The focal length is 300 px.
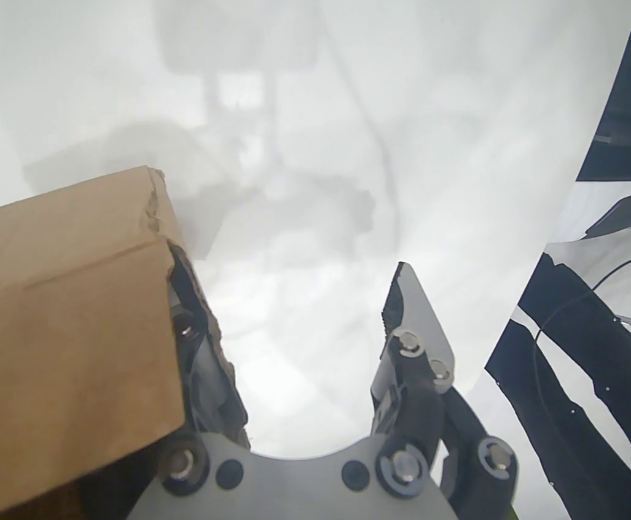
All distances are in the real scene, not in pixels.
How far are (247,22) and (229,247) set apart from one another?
0.109 metres

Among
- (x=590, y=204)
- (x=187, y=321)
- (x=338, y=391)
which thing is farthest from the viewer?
(x=590, y=204)

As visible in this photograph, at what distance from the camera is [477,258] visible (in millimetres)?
217

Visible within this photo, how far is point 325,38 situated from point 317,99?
25 millimetres

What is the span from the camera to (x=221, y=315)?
0.200 metres

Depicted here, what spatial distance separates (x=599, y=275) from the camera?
3.718 feet

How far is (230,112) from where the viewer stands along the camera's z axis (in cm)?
13.7

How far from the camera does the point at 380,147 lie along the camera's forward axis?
0.161m

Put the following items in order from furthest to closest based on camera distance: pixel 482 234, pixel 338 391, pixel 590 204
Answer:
pixel 590 204
pixel 338 391
pixel 482 234

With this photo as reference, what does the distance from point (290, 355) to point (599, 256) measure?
135.8cm

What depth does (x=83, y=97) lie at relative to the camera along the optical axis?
0.397 ft

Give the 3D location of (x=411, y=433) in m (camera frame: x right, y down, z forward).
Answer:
(0.023, 0.041, 0.068)

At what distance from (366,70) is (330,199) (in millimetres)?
65

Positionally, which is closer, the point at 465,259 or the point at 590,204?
the point at 465,259

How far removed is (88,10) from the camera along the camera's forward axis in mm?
106

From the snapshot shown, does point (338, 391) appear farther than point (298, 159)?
Yes

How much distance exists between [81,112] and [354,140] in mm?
131

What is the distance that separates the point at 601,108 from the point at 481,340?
0.192 m

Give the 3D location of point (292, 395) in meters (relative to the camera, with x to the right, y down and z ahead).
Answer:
(-0.021, 0.123, 0.261)

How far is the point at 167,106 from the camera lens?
130 mm

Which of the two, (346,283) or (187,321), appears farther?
(346,283)

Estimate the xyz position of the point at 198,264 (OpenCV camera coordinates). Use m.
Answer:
(-0.072, 0.003, 0.176)

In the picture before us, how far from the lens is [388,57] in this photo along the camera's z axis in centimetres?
13.9
